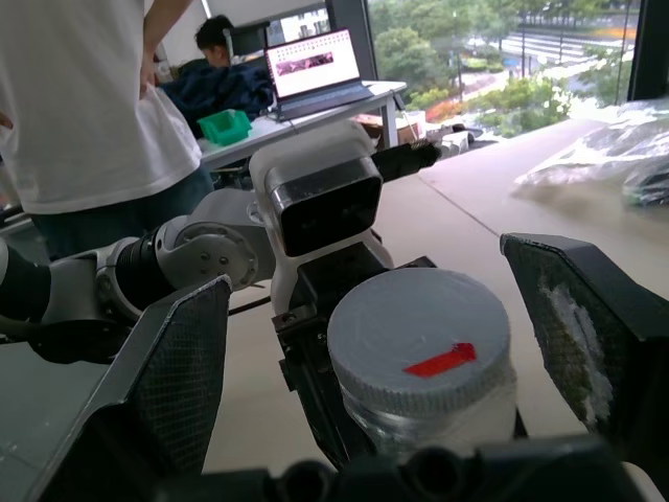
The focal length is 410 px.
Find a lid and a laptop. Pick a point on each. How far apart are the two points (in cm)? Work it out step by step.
Lid: at (418, 325), depth ≈ 9.0 cm
Laptop: at (315, 68), depth ≈ 150.4 cm
Gap across the image ≈ 68.1 cm
Depth gap = 150.4 − 9.0 = 141.4 cm
Distance = √(gap across the image² + depth gap²) = √(68.1² + 141.4²) = 156.9 cm
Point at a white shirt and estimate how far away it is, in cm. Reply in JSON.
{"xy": [95, 94], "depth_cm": 88.0}
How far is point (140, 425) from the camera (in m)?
0.062
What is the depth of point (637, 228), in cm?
41.9
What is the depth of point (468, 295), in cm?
10.0
